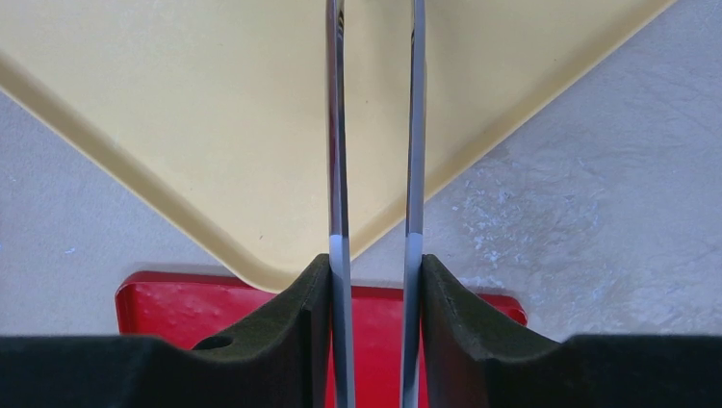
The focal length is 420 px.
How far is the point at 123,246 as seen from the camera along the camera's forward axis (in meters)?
0.237

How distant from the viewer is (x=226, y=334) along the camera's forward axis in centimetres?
7.9

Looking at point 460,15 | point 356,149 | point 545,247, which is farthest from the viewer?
point 545,247

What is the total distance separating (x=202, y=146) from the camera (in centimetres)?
21.5

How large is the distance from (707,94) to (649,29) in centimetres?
5.4

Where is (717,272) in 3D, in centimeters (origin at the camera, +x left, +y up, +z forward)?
(-24.1, -4.6, 26.6)

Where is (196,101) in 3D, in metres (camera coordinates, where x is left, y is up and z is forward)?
(0.079, 0.049, 0.206)

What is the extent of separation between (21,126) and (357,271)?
184mm

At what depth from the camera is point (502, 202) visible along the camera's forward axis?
9.35 inches

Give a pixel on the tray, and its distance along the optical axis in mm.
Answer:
[206, 96], 206 mm

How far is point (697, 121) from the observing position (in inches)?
8.80

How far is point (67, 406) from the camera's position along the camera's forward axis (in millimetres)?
32

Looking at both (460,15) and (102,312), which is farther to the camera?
(102,312)

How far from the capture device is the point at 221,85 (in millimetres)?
204

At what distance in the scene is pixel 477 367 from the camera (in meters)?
0.059

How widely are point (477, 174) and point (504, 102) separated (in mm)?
41

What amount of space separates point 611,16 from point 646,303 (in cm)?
19.2

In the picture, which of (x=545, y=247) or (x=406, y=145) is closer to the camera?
(x=406, y=145)
